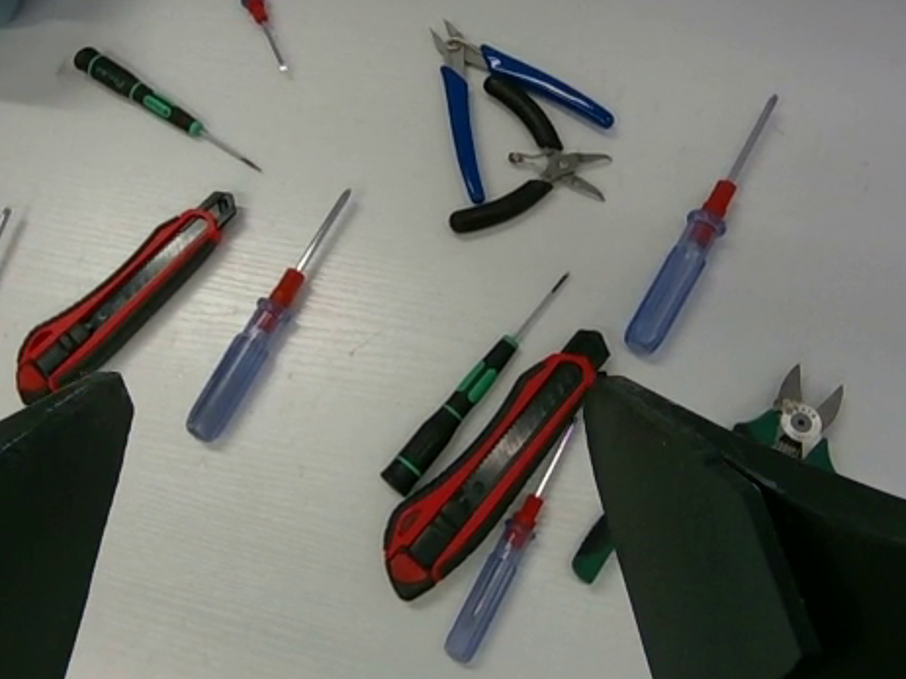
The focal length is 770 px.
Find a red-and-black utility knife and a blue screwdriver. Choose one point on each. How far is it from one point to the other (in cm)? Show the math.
Red-and-black utility knife: pixel (498, 462), depth ≈ 37.1 cm
Blue screwdriver: pixel (511, 550), depth ≈ 36.2 cm
Gap across the image ≈ 4.0 cm
Depth gap = 37.1 − 36.2 = 0.9 cm
Straight-line distance = √(gap across the image² + depth gap²) = √(4.0² + 0.9²) = 4.1 cm
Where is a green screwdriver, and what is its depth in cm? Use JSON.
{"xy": [466, 394], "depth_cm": 38.9}
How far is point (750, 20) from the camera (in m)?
0.443
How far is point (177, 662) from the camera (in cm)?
37.6
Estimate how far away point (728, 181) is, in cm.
40.0
